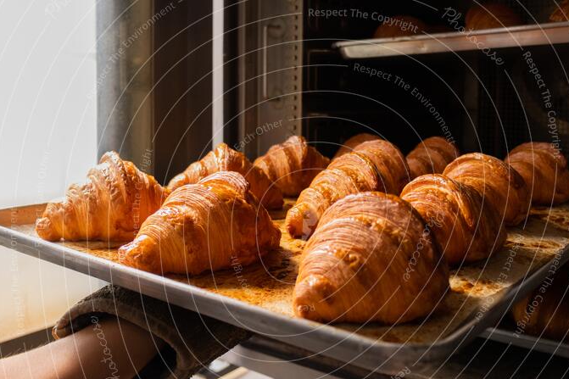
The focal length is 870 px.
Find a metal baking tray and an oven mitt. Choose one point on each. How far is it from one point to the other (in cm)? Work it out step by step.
Metal baking tray: pixel (491, 39), depth ≈ 107.1 cm
Oven mitt: pixel (164, 327), depth ≈ 91.1 cm
Gap in the image plane ≈ 50.7 cm
Depth gap = 107.1 - 91.1 = 16.0 cm
Distance = √(gap in the image plane² + depth gap²) = √(50.7² + 16.0²) = 53.2 cm
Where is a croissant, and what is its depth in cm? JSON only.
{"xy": [203, 229], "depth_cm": 86.9}
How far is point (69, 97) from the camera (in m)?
1.207
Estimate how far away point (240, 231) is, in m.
0.888
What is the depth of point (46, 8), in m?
1.127
